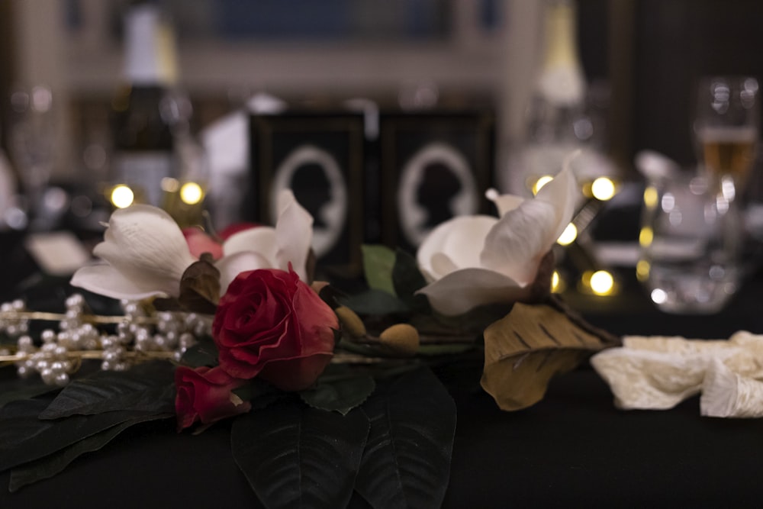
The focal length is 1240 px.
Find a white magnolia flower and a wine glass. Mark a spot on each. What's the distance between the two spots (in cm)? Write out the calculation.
White magnolia flower: pixel (494, 248), depth: about 83.5 cm
Wine glass: pixel (33, 146), depth: about 190.3 cm
Gap in the image plane: about 63.3 cm
Depth gap = 190.3 - 83.5 = 106.8 cm
Distance = sqrt(gap in the image plane^2 + depth gap^2) = sqrt(63.3^2 + 106.8^2) = 124.1 cm
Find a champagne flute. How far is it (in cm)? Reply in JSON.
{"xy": [727, 130], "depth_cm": 132.1}
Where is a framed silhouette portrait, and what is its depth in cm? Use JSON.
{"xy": [312, 177], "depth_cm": 140.9}
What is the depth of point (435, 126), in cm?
143.1
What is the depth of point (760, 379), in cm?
86.4
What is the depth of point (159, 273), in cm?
84.5
